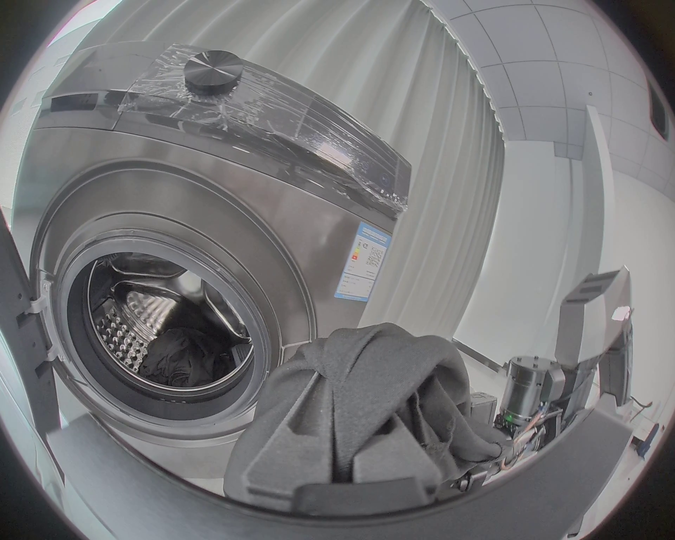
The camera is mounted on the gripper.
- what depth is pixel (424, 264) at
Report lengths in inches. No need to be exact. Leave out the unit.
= 43
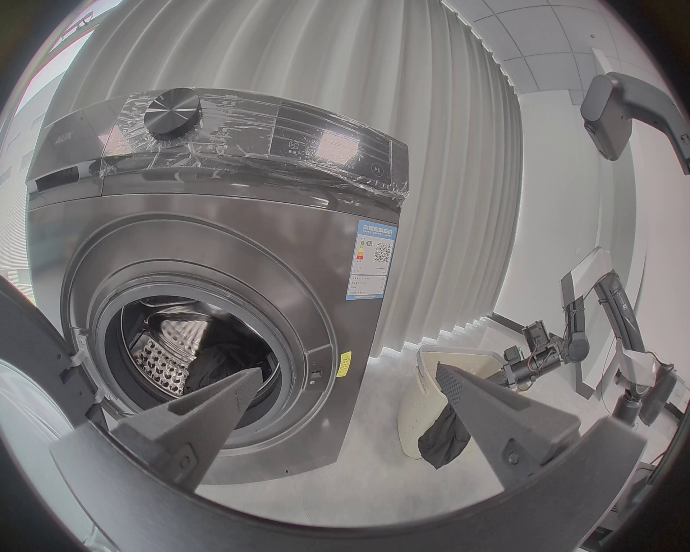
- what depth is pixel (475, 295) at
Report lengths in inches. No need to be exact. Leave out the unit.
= 56
